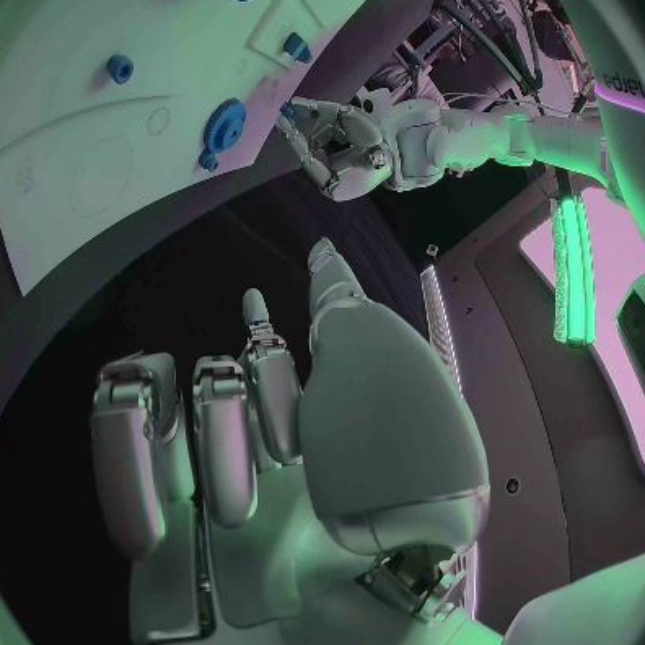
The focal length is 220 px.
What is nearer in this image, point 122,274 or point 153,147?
point 153,147

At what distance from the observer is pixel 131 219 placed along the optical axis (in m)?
0.19

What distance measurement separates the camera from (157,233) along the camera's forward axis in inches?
9.91

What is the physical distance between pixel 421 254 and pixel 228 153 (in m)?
3.27

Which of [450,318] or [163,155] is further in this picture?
[450,318]

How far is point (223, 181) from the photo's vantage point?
0.35 m

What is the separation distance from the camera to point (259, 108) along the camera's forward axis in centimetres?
25.3

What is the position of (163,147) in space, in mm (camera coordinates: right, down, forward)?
(-154, -141, 156)

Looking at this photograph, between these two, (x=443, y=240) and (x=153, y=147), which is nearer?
(x=153, y=147)

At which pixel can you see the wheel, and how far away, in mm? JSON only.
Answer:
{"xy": [225, 121], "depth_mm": 198}

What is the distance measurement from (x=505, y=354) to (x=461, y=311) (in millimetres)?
749

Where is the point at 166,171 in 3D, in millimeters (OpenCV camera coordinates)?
(-169, -135, 184)

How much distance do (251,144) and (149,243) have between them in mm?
209

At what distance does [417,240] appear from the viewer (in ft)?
9.62

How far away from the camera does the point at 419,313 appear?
259.9cm

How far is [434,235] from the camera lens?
2.83 m

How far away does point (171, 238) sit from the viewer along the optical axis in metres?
0.30

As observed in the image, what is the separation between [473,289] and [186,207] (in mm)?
2790
